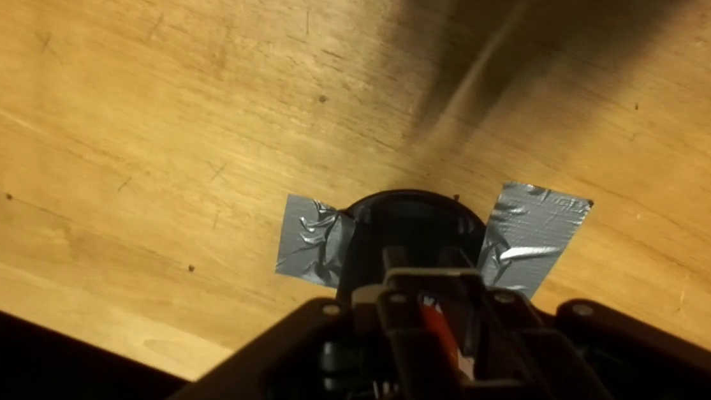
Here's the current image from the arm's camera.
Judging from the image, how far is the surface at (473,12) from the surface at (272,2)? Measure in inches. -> 3.6 in
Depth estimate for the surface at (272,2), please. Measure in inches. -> 8.6 in
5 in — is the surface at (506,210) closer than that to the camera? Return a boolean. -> false
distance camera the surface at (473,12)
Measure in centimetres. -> 21.0 cm
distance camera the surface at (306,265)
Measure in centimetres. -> 31.2 cm
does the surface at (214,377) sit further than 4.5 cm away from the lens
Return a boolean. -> true
